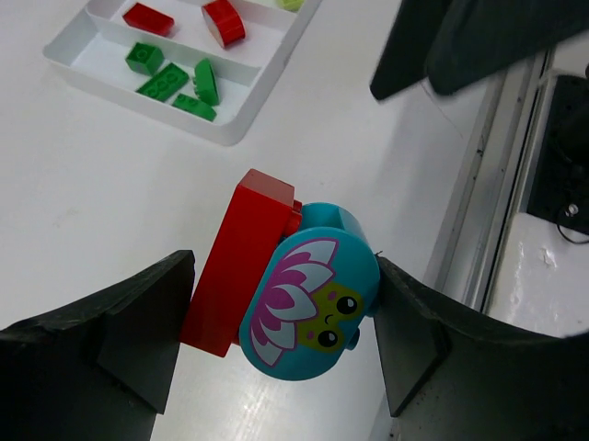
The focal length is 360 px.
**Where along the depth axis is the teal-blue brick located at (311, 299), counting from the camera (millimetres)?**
119 millimetres

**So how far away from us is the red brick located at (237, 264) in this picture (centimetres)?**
11.9 centimetres

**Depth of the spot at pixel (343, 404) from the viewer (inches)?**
12.7 inches

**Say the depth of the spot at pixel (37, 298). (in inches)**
14.5 inches

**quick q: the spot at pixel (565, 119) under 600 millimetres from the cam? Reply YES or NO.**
YES

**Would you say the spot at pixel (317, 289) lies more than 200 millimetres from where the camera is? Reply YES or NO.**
NO

